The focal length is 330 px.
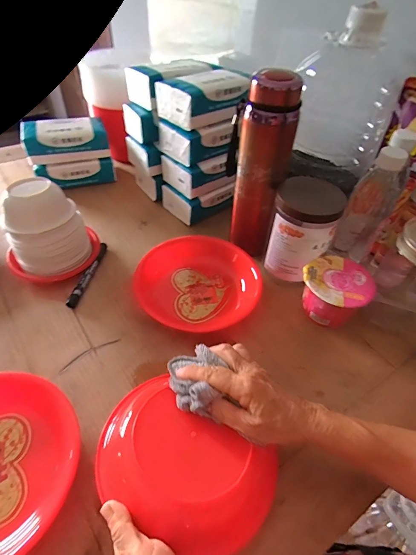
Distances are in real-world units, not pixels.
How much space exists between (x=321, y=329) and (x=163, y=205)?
0.385m

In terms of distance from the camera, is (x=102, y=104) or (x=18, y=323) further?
(x=102, y=104)

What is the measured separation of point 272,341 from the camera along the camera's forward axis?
1.577 feet

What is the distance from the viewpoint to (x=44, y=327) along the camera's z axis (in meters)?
0.476

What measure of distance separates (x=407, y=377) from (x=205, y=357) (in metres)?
0.292

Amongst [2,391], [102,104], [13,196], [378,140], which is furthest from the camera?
[102,104]

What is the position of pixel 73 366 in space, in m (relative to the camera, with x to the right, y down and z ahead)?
(-0.178, 0.118, 0.443)

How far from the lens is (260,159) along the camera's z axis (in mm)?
463

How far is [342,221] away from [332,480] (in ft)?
1.240

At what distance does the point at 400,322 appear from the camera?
503mm

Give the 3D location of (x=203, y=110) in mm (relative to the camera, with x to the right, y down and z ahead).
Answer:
(-7, -264, 527)

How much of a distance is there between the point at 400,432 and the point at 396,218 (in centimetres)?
33.5

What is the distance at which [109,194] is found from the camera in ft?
2.305

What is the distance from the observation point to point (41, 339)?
1.516 ft

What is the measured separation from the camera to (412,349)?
18.84 inches

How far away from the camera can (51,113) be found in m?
2.404

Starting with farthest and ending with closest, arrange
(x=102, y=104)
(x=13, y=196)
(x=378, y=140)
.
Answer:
1. (x=102, y=104)
2. (x=378, y=140)
3. (x=13, y=196)

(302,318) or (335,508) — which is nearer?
(335,508)

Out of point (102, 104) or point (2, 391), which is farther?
point (102, 104)

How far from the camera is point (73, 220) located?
54.2 centimetres

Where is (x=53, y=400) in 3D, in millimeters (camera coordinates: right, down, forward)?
(-177, 141, 380)

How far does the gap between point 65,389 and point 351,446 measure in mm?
334

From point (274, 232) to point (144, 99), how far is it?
1.085 ft
